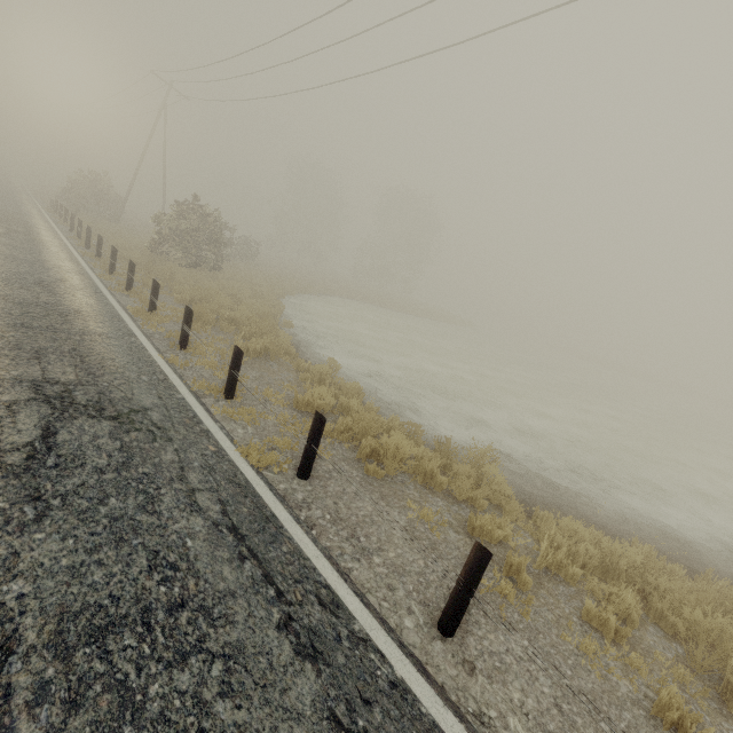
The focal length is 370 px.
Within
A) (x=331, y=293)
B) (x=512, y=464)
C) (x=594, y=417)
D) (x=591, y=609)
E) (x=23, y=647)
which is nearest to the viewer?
(x=23, y=647)

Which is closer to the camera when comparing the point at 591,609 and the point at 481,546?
the point at 481,546

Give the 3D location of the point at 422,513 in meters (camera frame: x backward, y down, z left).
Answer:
(-5.23, 2.10, -0.79)

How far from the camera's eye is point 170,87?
29.1 m

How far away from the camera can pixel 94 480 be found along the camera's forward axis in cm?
372

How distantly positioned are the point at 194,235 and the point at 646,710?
2141 cm

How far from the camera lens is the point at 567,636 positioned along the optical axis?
392cm

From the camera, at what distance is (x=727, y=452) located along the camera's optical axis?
20.6m

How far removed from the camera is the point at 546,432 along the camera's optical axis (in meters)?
12.6

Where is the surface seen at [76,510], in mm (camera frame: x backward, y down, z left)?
(-3320, 1302, 2630)

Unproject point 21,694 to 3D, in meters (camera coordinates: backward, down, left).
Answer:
(-2.06, 1.85, 1.94)

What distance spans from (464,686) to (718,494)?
1409 centimetres

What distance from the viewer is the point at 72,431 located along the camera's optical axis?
170 inches

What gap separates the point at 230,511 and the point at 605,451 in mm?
13109

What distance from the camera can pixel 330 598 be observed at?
132 inches

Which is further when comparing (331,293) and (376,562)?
(331,293)

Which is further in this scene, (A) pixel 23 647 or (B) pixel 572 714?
(B) pixel 572 714

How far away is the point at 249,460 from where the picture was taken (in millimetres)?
5055

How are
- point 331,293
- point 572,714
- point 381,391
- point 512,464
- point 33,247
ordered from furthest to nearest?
point 331,293, point 33,247, point 381,391, point 512,464, point 572,714

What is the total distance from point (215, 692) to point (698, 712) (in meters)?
4.14
